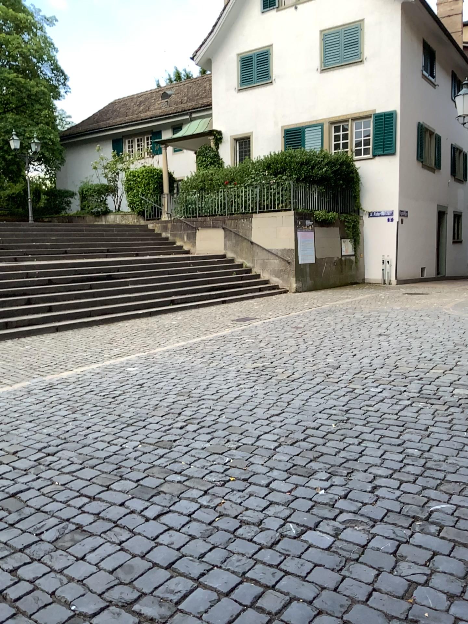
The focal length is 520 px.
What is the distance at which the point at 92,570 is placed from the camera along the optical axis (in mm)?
2334

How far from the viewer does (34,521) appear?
2.81 m

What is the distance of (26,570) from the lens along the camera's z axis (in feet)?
7.77

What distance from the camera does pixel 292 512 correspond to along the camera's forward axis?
108 inches

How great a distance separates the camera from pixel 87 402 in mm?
4934

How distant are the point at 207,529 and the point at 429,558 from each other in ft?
3.46

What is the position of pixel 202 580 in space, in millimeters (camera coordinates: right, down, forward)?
(-141, 1162, 2229)

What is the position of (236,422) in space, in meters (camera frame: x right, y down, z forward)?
(0.01, 0.89, 4.15)

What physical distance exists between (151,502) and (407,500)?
141cm

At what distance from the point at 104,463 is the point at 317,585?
1812mm

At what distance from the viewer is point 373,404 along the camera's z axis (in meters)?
4.39

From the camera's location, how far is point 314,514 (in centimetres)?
270

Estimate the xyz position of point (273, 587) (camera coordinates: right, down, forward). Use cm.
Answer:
(16, 115, 215)

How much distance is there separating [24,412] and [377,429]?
3.12m

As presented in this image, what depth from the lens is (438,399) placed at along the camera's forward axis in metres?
4.41

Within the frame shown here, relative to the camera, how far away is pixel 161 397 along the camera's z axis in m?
4.95
